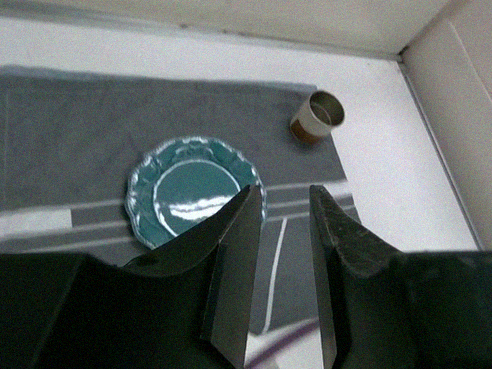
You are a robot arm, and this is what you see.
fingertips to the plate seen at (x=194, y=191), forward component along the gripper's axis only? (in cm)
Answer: Estimated 21.5 cm.
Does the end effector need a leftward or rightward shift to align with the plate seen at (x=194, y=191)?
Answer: It's left for the plate seen at (x=194, y=191).
